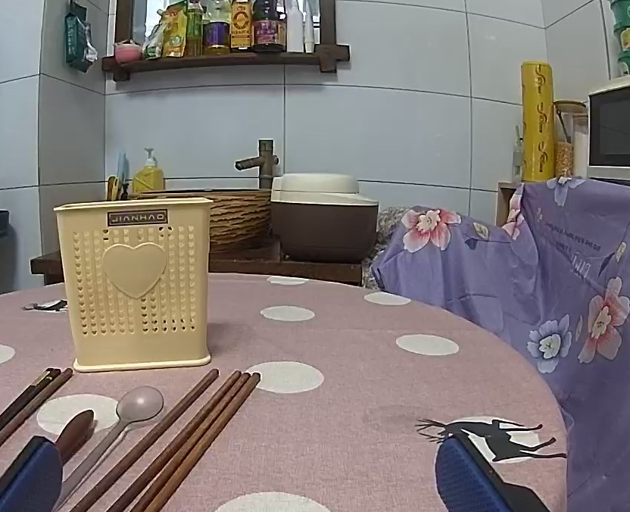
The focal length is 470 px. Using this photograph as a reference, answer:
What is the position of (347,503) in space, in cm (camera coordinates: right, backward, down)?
(2.2, -23.6, 13.7)

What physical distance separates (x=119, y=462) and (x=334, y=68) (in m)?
1.32

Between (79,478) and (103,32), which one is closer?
(79,478)

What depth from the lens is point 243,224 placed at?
3.520 feet

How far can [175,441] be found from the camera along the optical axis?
280 mm

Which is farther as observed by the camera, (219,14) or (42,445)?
(219,14)

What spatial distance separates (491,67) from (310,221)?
36.14 inches

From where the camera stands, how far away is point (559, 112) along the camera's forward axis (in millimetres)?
1182

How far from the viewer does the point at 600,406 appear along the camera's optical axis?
675mm

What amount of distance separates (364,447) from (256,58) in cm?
125.3

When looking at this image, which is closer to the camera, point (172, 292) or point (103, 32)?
point (172, 292)

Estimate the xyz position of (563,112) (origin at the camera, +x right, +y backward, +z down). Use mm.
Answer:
(731, -1172, -427)

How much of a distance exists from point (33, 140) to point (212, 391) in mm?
982

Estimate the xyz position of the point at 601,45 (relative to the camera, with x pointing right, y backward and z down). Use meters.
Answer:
(0.816, -1.024, -0.598)

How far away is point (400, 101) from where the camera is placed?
1.39 meters

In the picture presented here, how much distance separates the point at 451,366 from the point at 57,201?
1.10 metres

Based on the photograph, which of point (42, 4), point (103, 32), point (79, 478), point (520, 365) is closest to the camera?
point (79, 478)

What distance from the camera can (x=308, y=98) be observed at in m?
1.39

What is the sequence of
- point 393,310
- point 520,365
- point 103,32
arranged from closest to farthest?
point 520,365 → point 393,310 → point 103,32

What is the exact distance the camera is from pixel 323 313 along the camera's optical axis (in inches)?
24.06

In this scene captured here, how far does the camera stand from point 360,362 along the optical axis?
1.477 feet

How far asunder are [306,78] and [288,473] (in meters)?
1.31

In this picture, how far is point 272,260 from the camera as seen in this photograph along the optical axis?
997mm
